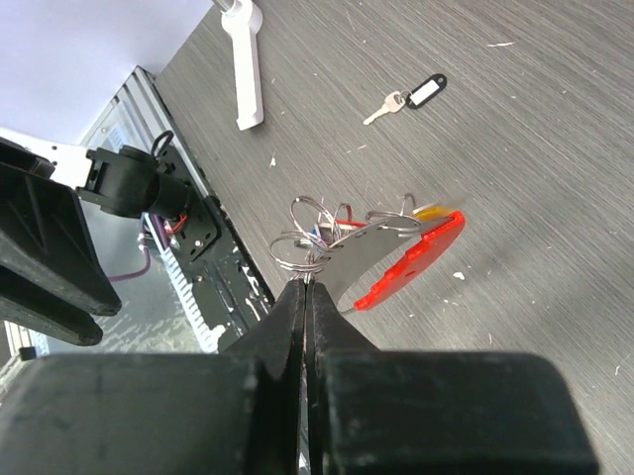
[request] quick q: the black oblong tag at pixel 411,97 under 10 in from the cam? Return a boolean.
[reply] false
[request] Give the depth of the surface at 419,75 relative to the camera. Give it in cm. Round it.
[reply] 43 cm
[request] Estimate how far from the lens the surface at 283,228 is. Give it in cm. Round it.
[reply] 50 cm
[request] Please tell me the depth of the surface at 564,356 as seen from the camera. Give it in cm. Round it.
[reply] 33 cm
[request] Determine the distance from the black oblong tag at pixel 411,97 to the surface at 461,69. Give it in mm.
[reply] 57 mm
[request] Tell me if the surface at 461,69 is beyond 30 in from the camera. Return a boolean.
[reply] false
